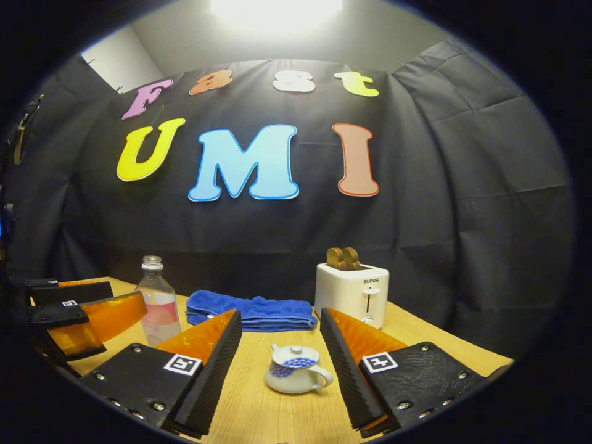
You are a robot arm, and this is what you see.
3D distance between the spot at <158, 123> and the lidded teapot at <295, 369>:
997 mm
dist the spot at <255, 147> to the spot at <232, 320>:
616 mm
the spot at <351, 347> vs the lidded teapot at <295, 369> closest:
the spot at <351, 347>
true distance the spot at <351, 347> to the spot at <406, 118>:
972 mm
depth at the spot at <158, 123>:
595 mm
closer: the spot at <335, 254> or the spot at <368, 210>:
the spot at <335, 254>
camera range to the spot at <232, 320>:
120 mm
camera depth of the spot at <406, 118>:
673 mm
